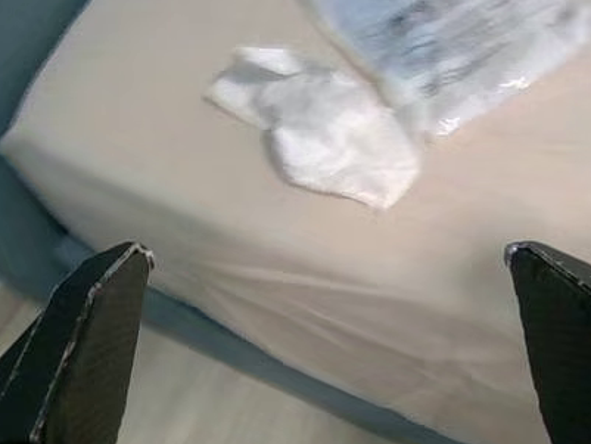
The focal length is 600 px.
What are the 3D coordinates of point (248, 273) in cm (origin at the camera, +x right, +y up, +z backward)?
(-3.5, -3.8, -44.5)

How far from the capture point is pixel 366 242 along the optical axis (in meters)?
0.413

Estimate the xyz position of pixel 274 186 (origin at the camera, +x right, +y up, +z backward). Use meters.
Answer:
(-0.015, 0.026, -0.440)

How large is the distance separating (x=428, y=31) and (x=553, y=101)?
114 millimetres

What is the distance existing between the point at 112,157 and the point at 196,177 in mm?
73

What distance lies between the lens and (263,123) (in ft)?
1.514

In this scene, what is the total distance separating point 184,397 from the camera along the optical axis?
779mm

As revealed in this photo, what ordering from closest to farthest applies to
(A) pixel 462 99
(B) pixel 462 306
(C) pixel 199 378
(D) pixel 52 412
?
(D) pixel 52 412, (B) pixel 462 306, (A) pixel 462 99, (C) pixel 199 378

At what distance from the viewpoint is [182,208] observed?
0.446 metres

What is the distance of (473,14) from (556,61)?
79 millimetres

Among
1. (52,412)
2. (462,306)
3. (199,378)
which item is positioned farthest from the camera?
(199,378)

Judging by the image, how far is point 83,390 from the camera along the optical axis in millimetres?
77

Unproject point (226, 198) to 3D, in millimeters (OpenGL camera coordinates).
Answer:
(-51, 17, -442)

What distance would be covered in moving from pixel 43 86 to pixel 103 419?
1.612ft

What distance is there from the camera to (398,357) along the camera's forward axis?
430 millimetres

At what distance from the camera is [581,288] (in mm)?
89

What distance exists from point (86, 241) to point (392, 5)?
1.158ft

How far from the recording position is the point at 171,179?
45.5 centimetres

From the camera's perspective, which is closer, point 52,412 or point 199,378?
point 52,412

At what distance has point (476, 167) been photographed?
1.400ft

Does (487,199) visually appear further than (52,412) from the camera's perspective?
Yes

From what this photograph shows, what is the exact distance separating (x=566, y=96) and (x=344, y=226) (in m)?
0.194

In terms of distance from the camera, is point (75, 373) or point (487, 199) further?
point (487, 199)
